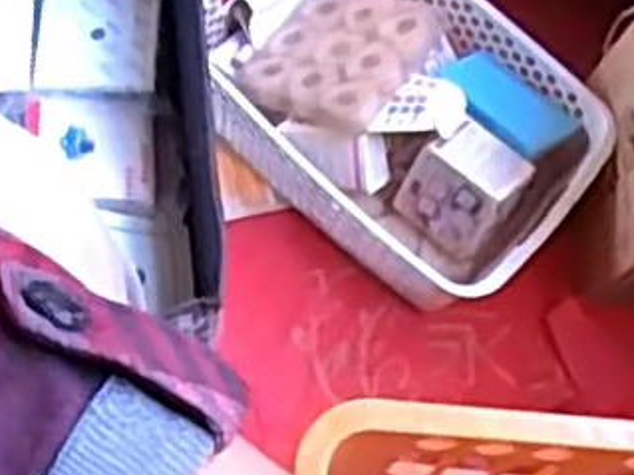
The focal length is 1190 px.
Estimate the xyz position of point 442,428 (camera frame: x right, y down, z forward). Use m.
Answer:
(0.057, 0.087, 0.560)

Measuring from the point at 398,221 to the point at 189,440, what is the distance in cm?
60.8

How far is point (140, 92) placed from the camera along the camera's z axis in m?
0.82

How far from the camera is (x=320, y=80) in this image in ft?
2.87

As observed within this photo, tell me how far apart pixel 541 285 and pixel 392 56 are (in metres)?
0.20

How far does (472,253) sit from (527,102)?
121mm

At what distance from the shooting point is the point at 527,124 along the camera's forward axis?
2.866ft

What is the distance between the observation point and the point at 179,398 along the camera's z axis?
275mm

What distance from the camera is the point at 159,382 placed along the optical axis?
276 millimetres

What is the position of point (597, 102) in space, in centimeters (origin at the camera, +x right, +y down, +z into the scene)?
(19.9, -9.7, 87.7)

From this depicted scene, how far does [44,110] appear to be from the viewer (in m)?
0.82

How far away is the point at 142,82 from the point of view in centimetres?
82.1

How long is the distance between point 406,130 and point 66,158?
239 millimetres

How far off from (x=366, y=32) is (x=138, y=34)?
0.17 meters

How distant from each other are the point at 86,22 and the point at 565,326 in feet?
1.36

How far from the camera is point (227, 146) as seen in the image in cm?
89.9

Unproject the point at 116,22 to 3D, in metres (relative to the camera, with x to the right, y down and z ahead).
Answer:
(-0.144, -0.154, 0.837)

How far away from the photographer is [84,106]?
0.82 m
